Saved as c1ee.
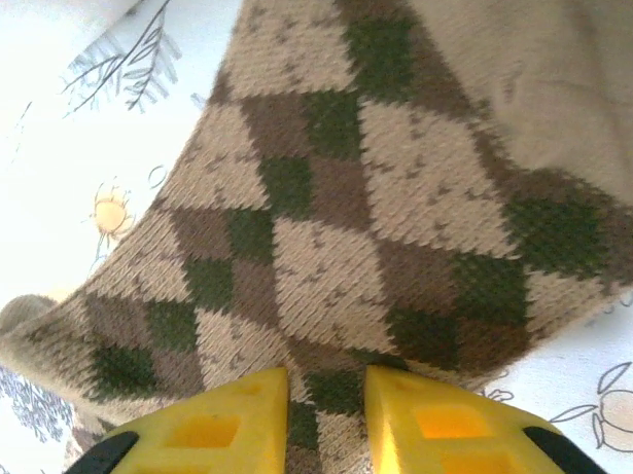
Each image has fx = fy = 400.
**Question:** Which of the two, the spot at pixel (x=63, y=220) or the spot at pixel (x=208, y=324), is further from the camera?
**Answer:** spot at pixel (x=63, y=220)

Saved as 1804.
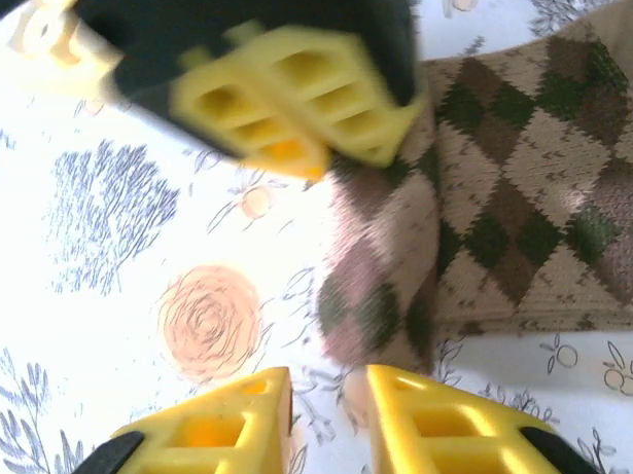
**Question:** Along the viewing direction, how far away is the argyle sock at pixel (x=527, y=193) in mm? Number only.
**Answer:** 114

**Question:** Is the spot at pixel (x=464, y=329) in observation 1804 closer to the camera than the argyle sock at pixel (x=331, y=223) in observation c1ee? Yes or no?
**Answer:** No.

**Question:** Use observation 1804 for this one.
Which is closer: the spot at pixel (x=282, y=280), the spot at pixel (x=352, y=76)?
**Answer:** spot at pixel (x=352, y=76)

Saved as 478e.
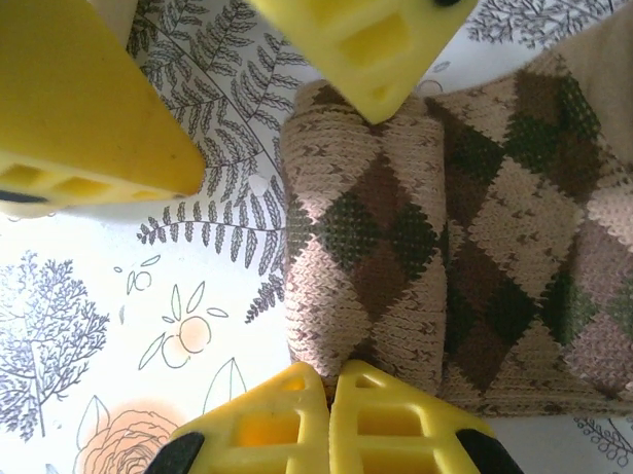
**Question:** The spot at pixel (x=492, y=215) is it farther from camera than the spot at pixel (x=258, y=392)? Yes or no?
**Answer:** Yes.

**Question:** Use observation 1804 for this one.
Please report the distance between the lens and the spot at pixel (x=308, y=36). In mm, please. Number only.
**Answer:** 63

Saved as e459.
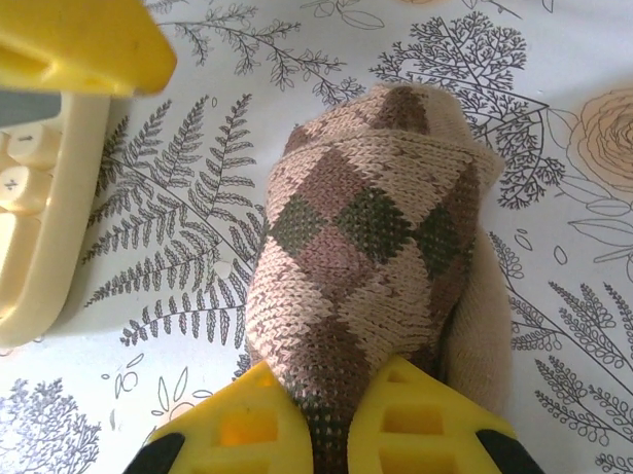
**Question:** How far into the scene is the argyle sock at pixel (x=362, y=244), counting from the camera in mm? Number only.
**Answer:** 78

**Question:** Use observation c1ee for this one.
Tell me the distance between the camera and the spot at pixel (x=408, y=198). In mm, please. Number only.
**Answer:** 85

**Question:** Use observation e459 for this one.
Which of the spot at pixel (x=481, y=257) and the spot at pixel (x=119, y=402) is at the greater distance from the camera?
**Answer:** spot at pixel (x=119, y=402)

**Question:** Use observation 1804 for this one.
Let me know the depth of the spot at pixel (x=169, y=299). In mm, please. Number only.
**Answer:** 139

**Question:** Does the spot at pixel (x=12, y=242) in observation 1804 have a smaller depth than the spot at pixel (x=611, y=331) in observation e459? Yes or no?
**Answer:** No.

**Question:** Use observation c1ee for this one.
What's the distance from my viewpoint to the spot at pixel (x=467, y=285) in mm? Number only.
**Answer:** 82

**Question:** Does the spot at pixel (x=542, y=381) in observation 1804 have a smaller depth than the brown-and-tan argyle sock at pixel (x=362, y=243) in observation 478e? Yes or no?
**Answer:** No.

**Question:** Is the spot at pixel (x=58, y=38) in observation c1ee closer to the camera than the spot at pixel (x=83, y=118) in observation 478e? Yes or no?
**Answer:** No.

